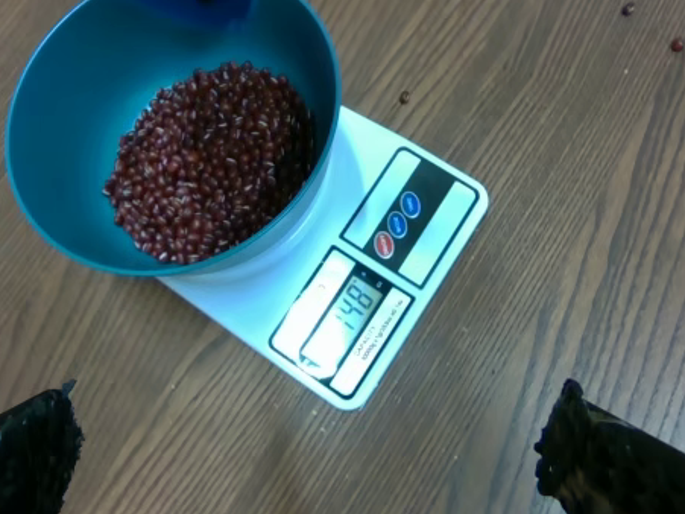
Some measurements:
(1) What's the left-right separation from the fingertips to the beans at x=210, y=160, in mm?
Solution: Left by 59 mm
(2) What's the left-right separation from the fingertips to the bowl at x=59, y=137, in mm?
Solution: Left by 142 mm
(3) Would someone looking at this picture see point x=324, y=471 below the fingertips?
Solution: Yes
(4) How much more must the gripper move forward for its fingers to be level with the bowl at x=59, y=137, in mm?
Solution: ~195 mm
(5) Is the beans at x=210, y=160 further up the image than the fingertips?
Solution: Yes
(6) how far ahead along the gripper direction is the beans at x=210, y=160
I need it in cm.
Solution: ~19.0 cm
